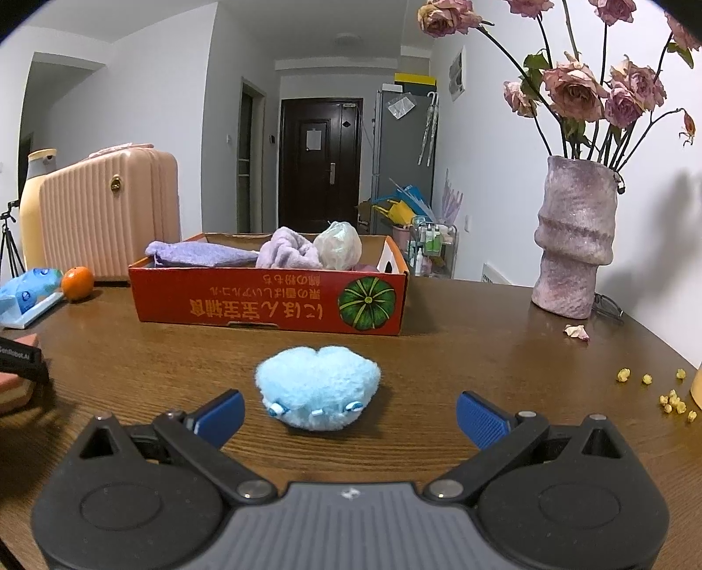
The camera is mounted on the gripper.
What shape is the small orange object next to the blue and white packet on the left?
It is round, like a ball.
Does point <444, 304> sit beyond the 230 mm mark from the camera? (yes/no)
yes
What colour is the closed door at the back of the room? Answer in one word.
Brown
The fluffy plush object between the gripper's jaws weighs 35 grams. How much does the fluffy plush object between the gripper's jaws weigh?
35 grams
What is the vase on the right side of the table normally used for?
It is normally used for holding and displaying flowers.
